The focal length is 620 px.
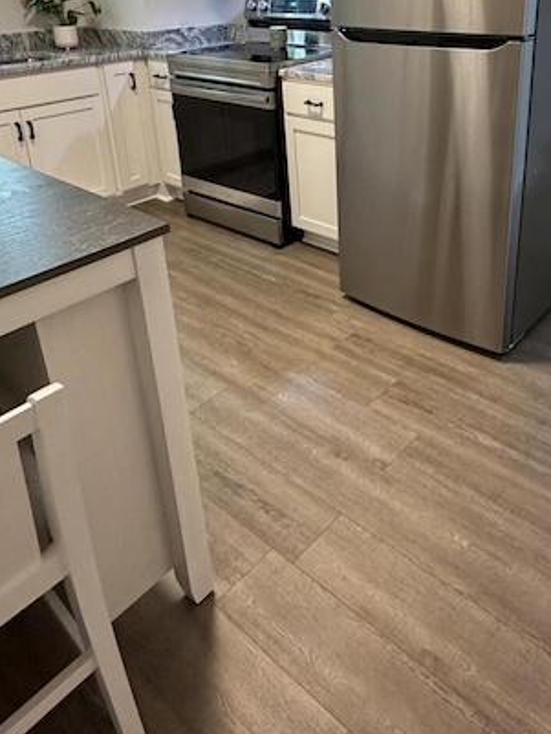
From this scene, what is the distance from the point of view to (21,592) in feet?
3.26

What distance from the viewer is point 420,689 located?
1419 millimetres

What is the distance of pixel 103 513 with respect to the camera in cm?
136

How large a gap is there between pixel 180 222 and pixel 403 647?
8.40 feet

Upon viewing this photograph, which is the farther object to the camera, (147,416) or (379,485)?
(379,485)

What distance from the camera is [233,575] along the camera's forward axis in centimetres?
167

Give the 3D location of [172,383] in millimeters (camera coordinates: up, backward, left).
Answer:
(-11, -1259, 187)

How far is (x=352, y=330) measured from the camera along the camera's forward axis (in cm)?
246

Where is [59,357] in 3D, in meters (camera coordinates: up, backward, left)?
(0.03, -1.14, 0.36)

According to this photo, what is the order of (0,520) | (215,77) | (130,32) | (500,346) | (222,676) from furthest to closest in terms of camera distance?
(130,32), (215,77), (500,346), (222,676), (0,520)

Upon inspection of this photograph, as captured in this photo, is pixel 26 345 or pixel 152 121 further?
pixel 152 121

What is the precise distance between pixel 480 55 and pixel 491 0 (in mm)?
161

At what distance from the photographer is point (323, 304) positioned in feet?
8.63

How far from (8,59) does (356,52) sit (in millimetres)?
2394

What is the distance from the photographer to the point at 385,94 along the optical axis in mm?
1971

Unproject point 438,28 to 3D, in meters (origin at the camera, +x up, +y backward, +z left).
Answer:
(1.06, -1.71, -0.51)

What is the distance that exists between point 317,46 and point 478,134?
158 cm

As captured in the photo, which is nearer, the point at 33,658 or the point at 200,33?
the point at 33,658

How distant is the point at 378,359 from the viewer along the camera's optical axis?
2298mm

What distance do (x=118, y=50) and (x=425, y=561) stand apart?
3143 millimetres

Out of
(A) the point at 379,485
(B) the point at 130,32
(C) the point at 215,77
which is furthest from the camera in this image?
(B) the point at 130,32

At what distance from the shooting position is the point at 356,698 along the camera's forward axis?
4.66ft

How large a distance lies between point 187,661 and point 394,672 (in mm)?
426
